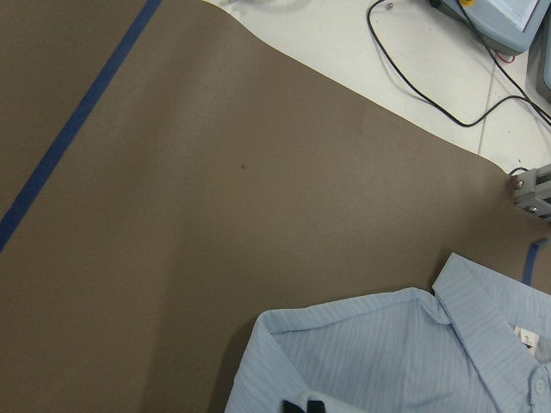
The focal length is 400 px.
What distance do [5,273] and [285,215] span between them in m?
0.188

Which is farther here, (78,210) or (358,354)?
(358,354)

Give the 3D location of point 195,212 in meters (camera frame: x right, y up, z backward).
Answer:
(-0.058, -0.002, -0.290)

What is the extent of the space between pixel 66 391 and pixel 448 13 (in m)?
0.656

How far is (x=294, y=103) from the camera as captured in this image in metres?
0.342

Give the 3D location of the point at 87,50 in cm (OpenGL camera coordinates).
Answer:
(-14.1, 11.9, -29.9)

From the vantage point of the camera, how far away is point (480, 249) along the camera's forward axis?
360 mm

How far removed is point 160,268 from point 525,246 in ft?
1.084

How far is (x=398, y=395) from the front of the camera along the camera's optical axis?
29.7 centimetres

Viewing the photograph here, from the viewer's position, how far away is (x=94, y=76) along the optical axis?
294 millimetres

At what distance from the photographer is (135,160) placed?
0.287m

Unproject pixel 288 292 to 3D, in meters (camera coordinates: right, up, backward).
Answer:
(0.009, -0.062, -0.295)

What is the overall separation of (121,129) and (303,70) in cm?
16.4

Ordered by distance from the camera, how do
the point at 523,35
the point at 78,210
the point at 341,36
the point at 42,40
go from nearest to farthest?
the point at 78,210
the point at 42,40
the point at 341,36
the point at 523,35

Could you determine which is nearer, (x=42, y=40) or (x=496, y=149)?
(x=42, y=40)

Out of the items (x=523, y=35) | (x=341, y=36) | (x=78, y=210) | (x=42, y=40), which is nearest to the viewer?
(x=78, y=210)

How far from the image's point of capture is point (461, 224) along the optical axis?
360 mm

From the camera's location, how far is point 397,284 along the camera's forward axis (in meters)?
0.324

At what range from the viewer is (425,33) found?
0.570 m

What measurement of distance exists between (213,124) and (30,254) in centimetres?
15.5

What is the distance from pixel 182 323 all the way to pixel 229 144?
13.7cm

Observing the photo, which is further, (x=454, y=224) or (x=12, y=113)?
(x=454, y=224)

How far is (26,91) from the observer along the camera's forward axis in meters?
0.277
